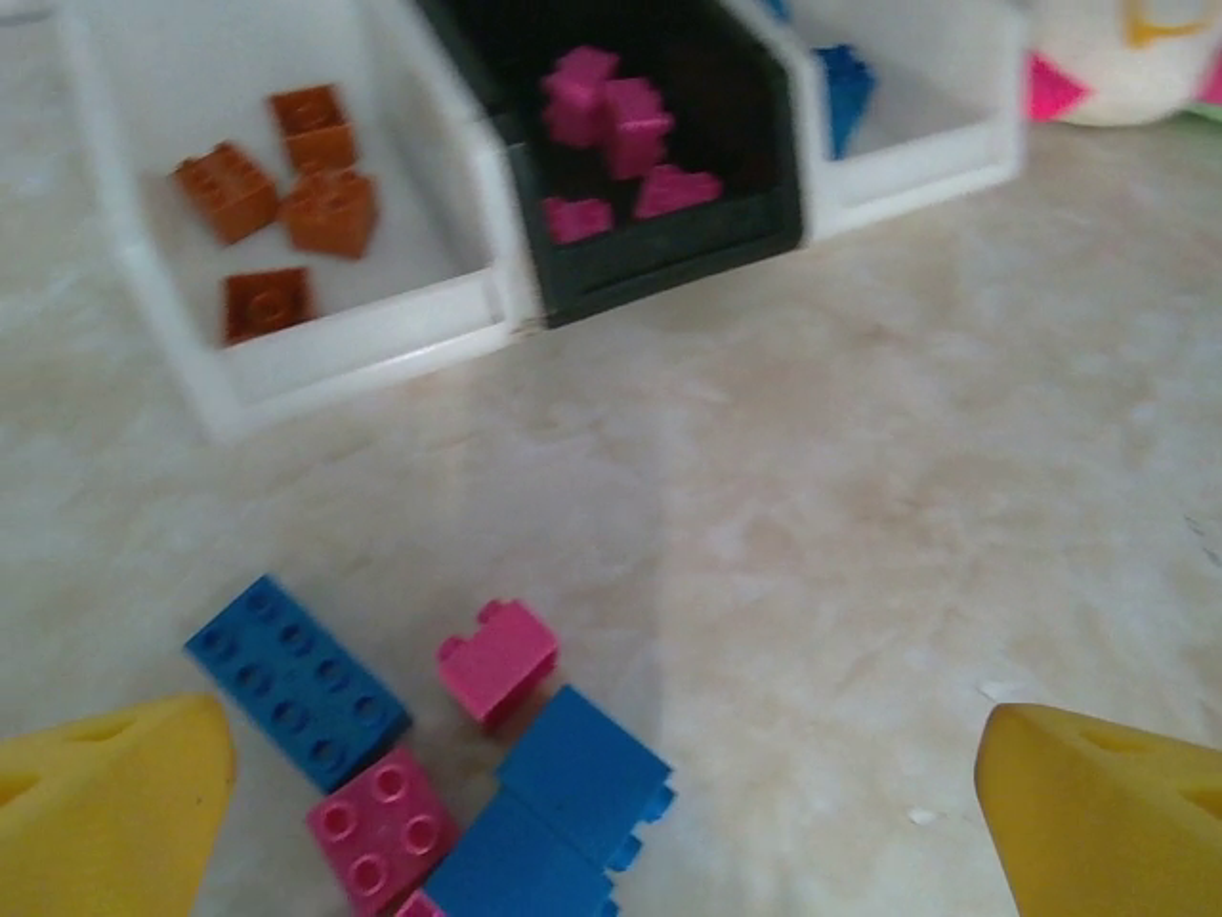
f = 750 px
1. If a function returns true when its first argument is nearer the camera, does `check(the long blue lego at [510, 868], the brown-orange lego at [222, 182])` return true?
yes
2. Which half, bottom or top, does the brown-orange lego at [222, 182] occupy after the frame is given a three-quarter turn clockwise?
bottom
3. If the arm swaps the places of the brown-orange lego at [222, 182] and the long blue lego at [510, 868], which way does the brown-orange lego at [222, 182] travel in the image, left or right?
right
4. If this shot were displayed mirrored, like a selfie preview, is the blue brick at [316, 702] on the right or left of the long blue lego at [510, 868]?
right
